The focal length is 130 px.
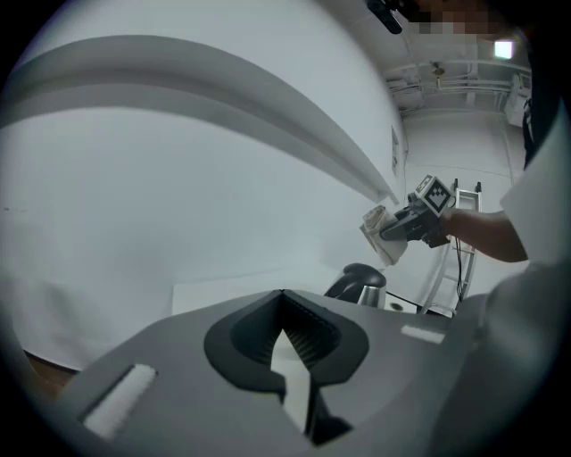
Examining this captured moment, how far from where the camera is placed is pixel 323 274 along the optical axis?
0.67 m

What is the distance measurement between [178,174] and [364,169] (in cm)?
105.4

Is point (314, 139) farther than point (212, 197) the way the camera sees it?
Yes

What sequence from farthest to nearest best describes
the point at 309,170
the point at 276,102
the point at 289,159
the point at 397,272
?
the point at 397,272
the point at 309,170
the point at 289,159
the point at 276,102

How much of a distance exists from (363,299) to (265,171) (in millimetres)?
494

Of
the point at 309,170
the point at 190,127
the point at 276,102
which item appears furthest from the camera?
the point at 309,170

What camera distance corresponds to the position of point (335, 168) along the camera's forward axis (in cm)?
72.9

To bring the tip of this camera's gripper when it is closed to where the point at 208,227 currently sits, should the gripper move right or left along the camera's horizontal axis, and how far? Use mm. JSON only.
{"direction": "left", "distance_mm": 260}

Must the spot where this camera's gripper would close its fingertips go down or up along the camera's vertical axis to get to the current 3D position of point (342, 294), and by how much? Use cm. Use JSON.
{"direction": "down", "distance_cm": 5.5}

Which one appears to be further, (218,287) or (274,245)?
(274,245)

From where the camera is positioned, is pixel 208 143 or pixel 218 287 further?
pixel 218 287

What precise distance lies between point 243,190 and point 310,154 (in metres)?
0.38

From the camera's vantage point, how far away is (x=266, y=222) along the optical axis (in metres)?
0.54

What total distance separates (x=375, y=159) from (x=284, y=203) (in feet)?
2.34

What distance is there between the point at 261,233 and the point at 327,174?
48.9cm

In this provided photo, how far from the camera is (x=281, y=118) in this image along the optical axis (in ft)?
1.53

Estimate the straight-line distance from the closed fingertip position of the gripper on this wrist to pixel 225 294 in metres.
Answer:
0.40

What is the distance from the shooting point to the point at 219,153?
378 mm

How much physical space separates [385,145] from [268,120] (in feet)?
3.41

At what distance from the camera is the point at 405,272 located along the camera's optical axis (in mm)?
1476

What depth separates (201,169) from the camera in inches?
14.16

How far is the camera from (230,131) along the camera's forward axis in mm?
379

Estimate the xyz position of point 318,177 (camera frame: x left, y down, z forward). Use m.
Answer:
(-0.179, -0.263, 0.665)

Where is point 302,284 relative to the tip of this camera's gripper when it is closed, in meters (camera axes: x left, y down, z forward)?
(-0.072, 0.192, 0.446)

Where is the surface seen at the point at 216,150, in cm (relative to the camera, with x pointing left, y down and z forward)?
(21.8, -24.8, 37.1)

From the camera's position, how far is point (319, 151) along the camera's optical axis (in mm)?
632

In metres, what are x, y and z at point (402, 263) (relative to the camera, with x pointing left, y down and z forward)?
(-1.664, 0.508, 1.505)
